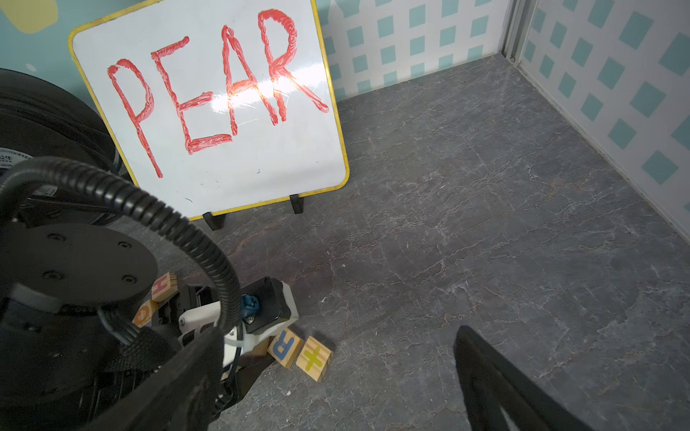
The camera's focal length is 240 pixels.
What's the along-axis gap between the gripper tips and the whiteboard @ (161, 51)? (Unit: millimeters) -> I'd say 321 millimeters.
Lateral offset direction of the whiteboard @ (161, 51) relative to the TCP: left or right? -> The answer is left.
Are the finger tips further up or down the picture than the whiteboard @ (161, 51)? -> The finger tips are further down in the picture.
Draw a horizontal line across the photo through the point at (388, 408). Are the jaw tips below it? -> No.
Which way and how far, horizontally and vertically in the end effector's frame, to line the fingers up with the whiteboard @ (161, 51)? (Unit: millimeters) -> Move 247 millimeters left and 121 millimeters up.
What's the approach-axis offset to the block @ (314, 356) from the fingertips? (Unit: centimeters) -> Still 10.2 centimeters.
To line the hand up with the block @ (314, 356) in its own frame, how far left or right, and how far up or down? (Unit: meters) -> It's 0.028 meters left and 0.160 meters down.
